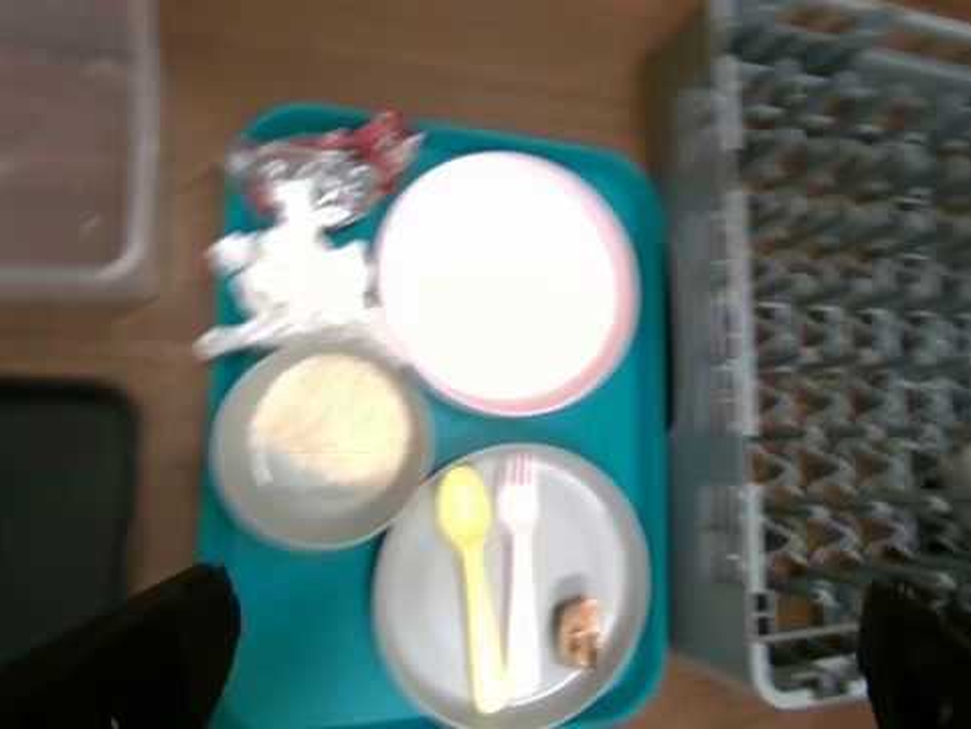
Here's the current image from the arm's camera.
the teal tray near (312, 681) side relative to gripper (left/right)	Left
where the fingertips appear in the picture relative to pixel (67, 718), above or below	Above
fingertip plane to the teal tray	20.5cm
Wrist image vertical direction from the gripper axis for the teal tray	Down
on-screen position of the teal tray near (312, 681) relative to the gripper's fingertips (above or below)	Below
